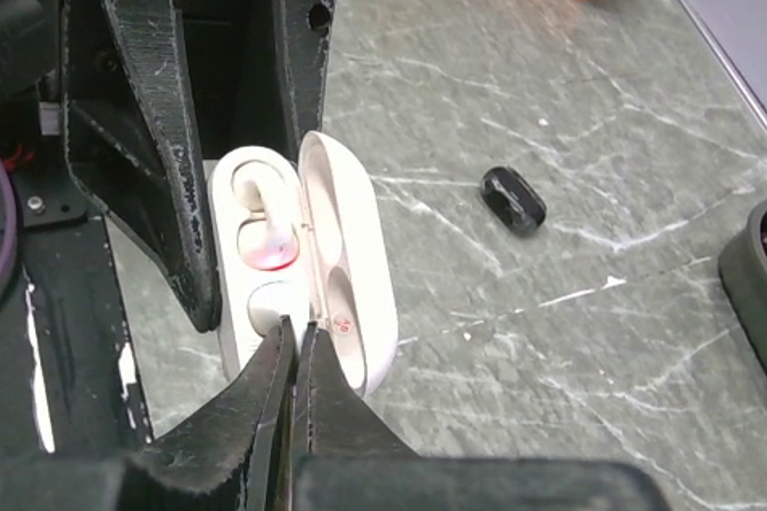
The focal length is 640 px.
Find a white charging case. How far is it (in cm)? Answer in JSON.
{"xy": [335, 286], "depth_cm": 15.0}
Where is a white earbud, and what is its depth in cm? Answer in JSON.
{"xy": [268, 244], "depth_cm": 15.3}
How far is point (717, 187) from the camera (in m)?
0.652
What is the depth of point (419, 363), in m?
0.497
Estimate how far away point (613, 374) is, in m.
0.530
